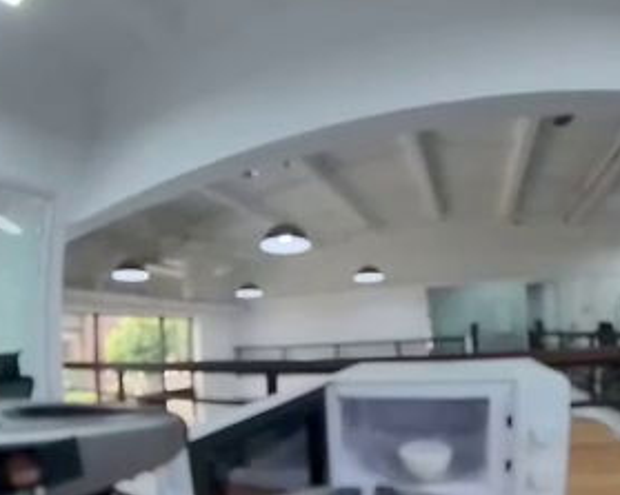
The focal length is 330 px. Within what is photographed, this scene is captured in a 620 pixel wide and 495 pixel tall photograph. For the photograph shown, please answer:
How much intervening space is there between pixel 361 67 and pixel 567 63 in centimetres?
101.7

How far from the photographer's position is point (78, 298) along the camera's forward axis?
4644 millimetres

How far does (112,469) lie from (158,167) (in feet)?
8.18

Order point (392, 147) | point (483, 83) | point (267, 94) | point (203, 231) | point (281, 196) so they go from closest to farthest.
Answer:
point (483, 83)
point (267, 94)
point (392, 147)
point (281, 196)
point (203, 231)

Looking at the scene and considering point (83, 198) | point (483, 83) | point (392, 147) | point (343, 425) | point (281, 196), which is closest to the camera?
point (343, 425)

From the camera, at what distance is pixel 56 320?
8.125 ft

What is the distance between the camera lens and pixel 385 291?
537.9cm

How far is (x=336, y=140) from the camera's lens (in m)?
1.80

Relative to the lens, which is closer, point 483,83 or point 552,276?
point 483,83

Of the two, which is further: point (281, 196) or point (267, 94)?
point (281, 196)

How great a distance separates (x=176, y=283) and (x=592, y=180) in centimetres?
640.8

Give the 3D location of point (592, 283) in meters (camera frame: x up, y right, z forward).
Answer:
(-0.332, 4.080, 3.850)

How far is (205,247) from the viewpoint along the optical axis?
5.91 meters

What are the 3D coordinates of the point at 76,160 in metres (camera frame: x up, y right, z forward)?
(0.857, -2.123, 2.880)

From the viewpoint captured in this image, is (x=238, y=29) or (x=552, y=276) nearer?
(x=238, y=29)

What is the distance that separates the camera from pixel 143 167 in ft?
7.92

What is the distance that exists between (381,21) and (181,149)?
1.44 metres

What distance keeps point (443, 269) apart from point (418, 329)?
1.06 metres

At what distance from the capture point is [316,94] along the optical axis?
5.940 ft

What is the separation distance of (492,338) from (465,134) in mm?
3108

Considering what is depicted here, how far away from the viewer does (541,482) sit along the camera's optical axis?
1.140ft

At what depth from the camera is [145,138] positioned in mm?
2503

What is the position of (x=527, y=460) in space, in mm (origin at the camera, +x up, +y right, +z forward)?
(-318, 332, 374)
